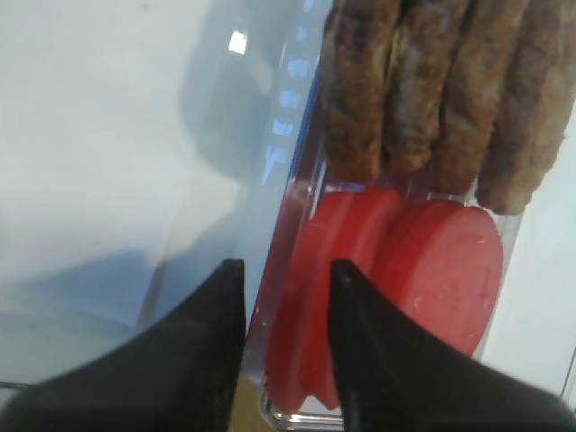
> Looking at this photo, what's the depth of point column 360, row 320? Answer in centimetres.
8.5 cm.
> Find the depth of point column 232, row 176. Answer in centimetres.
18.0 cm.
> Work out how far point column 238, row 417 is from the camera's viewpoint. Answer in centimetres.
20.0 cm.
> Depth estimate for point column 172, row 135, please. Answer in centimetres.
17.1 cm.
